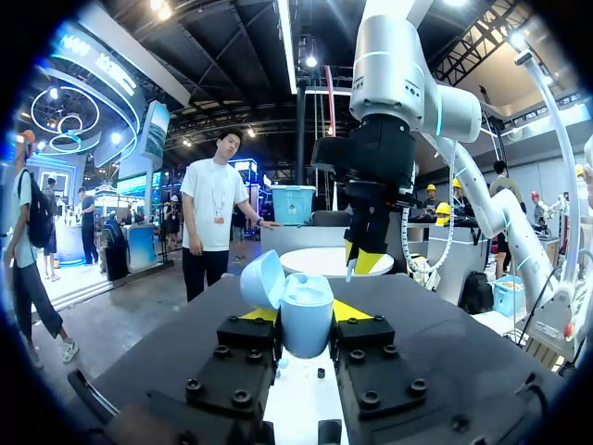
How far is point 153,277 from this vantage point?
219.9 centimetres

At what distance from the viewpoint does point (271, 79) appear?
3.683m

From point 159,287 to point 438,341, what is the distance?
8.988 feet

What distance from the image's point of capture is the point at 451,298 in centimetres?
146.1

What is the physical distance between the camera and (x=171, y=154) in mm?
5041

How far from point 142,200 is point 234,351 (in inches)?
183.41

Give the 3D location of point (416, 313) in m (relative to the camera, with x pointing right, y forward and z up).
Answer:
(0.251, 0.358, -0.196)

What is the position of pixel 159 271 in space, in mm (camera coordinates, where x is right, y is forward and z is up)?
(-2411, 2515, -731)

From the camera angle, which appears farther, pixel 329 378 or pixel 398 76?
pixel 329 378

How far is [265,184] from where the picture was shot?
5764 mm

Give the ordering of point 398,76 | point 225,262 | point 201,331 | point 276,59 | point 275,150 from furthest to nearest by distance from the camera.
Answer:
point 275,150 → point 276,59 → point 225,262 → point 201,331 → point 398,76

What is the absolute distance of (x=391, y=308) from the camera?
0.404 meters

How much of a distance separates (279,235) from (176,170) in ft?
18.869

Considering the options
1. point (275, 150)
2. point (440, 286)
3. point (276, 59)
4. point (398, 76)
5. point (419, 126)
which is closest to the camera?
point (398, 76)

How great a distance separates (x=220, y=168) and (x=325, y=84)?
2592mm

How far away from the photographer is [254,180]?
17.377 ft

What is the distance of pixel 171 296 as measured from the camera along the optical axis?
68.73 inches

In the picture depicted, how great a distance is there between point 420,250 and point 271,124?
17.350 ft

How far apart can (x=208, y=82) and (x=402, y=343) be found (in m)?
5.846

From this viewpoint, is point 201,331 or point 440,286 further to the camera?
point 440,286

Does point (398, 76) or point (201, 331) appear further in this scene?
point (201, 331)

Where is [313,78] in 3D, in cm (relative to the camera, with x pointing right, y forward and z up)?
(13.0, 244.9, 236.5)

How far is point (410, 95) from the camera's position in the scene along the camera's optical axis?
15.4 centimetres
